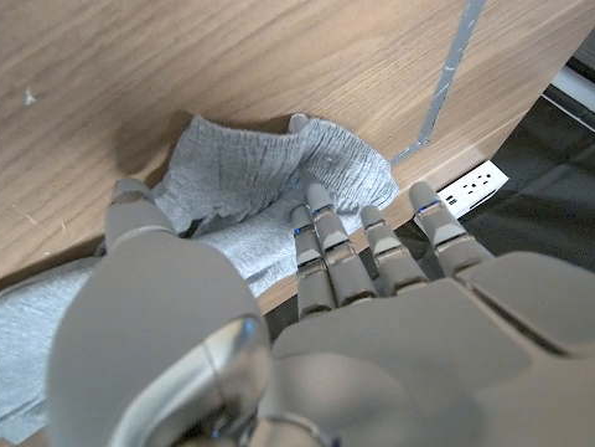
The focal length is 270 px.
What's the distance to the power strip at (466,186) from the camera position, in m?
about 0.514 meters

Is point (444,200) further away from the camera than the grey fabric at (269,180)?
yes

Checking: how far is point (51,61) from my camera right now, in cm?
about 9.9 centimeters

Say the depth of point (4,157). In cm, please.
about 11.1 centimeters

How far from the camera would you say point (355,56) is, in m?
about 0.178 meters

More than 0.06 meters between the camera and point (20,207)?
yes

